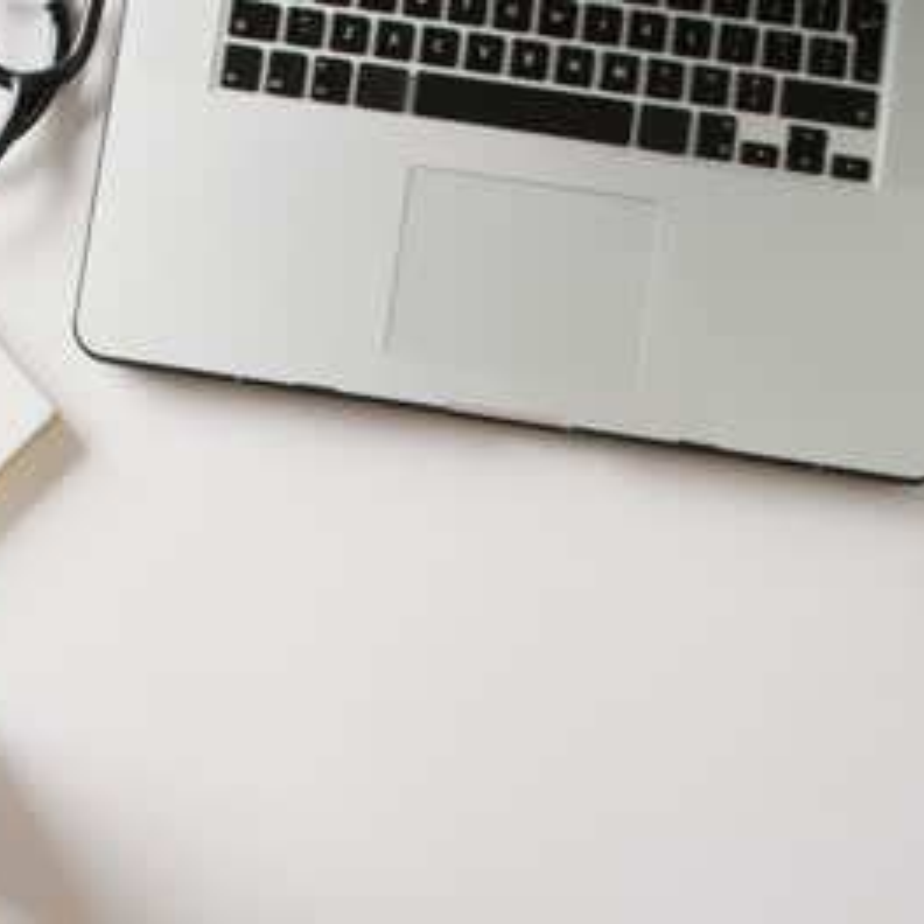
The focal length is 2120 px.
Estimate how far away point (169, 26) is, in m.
0.855
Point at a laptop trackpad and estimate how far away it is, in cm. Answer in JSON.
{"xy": [523, 281], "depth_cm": 84.8}
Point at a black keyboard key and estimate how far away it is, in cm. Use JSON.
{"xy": [523, 110], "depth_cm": 85.6}
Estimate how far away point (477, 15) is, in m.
0.855
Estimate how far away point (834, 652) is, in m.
0.849
